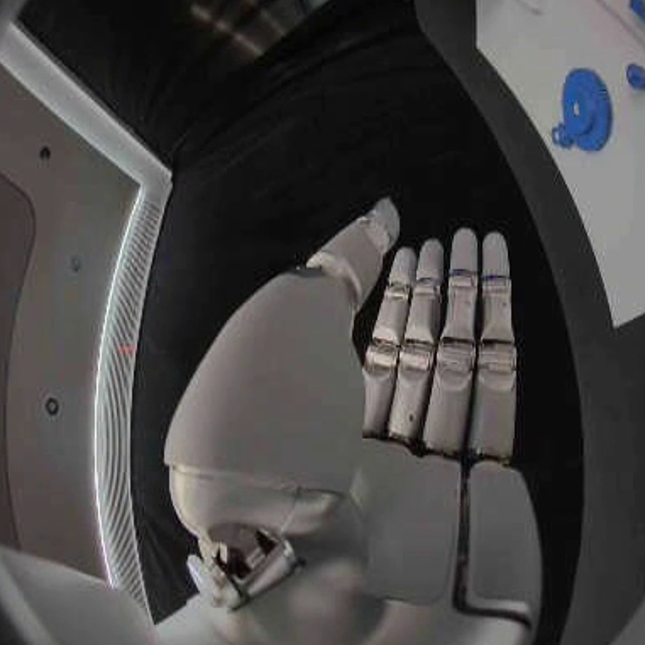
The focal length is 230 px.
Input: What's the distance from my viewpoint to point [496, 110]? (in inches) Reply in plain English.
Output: Looking through the camera, point [496, 110] is about 9.2 inches away.
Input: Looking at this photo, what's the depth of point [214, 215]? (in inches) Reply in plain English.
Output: The camera is separated from point [214, 215] by 42.3 inches.
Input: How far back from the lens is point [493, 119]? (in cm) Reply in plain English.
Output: Along the camera's viewing axis, point [493, 119] is 25.3 centimetres out.
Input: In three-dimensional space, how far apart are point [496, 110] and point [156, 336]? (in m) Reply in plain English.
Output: Taking depth into account, point [496, 110] and point [156, 336] are 1.622 metres apart.
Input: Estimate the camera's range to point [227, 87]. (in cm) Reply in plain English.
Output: In this image, the depth of point [227, 87] is roughly 104.8 centimetres.
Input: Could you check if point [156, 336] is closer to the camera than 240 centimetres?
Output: Yes.
